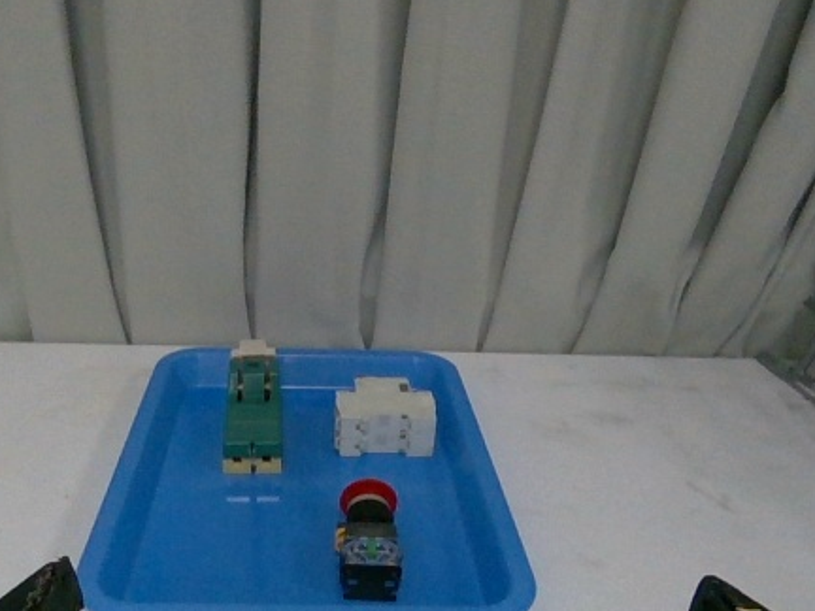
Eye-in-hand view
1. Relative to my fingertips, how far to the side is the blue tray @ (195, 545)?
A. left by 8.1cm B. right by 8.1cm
A.
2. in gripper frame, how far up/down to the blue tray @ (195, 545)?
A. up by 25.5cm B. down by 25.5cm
B.
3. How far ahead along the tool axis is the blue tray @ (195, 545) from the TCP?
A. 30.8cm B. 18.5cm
A.
